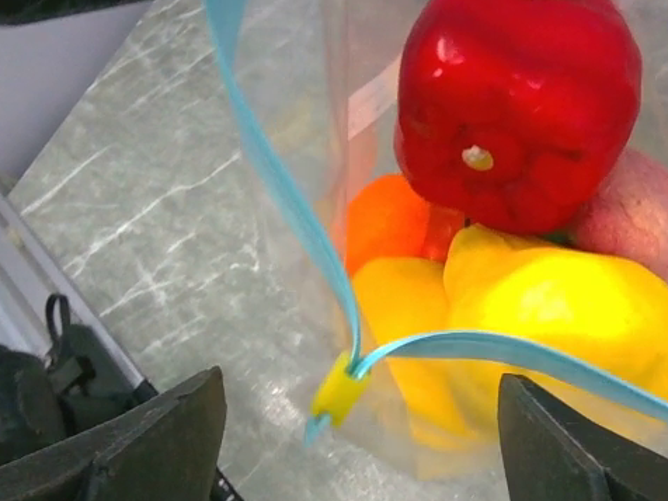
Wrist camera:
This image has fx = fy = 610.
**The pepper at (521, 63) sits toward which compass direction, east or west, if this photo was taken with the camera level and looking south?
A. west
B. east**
A

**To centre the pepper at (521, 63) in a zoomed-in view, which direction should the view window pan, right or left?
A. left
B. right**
B

